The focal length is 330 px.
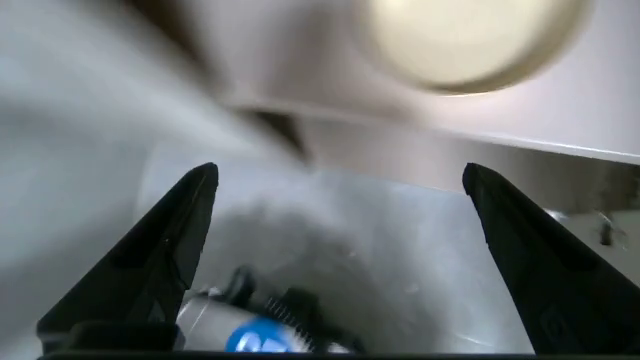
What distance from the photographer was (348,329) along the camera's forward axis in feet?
2.159

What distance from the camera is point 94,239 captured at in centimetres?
71.0

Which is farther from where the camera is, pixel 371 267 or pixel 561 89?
pixel 371 267

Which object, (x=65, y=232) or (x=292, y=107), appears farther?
(x=65, y=232)

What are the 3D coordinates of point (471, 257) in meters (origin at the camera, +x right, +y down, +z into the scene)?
(0.287, 0.146, 0.614)

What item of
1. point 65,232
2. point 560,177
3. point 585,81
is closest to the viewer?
point 585,81

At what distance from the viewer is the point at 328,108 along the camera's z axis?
0.278 metres

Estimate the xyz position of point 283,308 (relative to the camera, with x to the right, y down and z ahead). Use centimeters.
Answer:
(-4.9, 17.8, 45.2)

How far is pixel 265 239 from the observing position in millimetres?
704

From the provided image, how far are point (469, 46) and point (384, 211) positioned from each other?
1.442ft

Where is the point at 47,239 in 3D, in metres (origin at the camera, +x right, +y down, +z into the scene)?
(-0.516, 0.113, 0.616)

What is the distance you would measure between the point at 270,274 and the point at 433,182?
0.383 m

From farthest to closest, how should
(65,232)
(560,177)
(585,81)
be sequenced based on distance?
(65,232)
(560,177)
(585,81)

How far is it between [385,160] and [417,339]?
0.348m

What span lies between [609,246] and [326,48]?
0.378 metres

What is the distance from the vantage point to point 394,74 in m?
0.269

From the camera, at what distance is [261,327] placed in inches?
17.60

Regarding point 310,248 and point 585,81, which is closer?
point 585,81

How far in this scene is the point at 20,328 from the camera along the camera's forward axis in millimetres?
606

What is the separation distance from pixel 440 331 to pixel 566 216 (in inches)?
11.73

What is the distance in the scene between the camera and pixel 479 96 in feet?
0.816

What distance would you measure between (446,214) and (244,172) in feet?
1.422

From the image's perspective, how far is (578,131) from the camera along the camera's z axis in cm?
22.9
